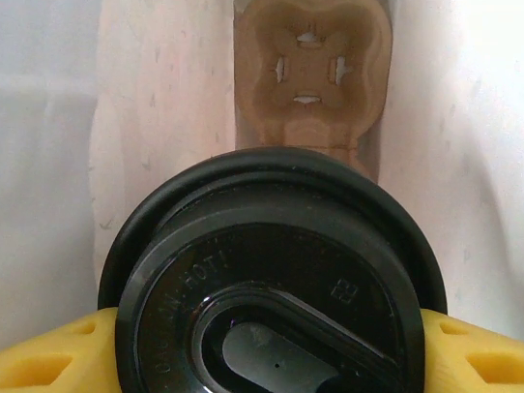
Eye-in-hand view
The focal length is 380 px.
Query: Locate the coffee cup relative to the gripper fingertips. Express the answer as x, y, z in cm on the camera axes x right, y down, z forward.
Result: 0.0, -1.6, -1.4
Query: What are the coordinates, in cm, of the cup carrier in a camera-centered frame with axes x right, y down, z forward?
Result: 3.7, -9.8, 29.8
